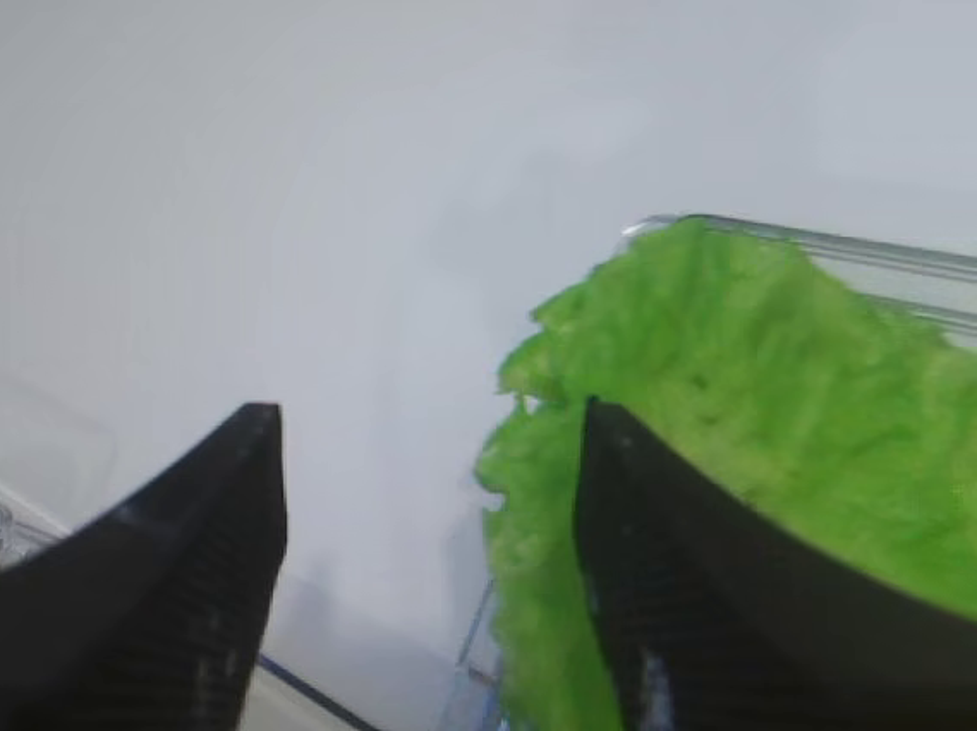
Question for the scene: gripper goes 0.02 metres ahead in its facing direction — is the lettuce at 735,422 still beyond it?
yes

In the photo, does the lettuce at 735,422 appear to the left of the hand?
no

